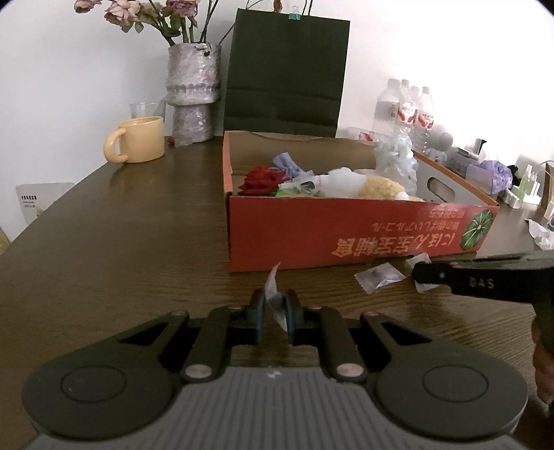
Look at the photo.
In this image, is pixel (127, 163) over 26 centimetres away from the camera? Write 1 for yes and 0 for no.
1

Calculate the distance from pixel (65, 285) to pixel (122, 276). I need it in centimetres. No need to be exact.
6 centimetres.

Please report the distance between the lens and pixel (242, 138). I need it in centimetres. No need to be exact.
37 centimetres.

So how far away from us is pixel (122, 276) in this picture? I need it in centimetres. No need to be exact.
20 centimetres.

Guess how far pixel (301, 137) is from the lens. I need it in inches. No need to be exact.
15 inches.

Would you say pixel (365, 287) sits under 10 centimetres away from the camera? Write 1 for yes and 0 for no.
0

